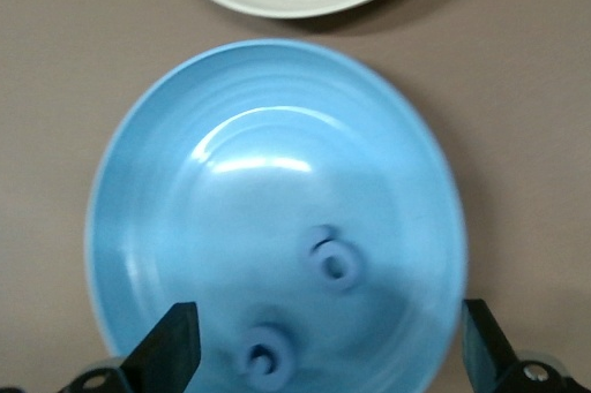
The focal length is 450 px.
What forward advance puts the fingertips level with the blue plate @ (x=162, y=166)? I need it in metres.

0.08

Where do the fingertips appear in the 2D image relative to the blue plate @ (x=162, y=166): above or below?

below

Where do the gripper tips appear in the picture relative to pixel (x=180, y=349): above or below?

above

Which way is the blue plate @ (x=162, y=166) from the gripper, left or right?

left

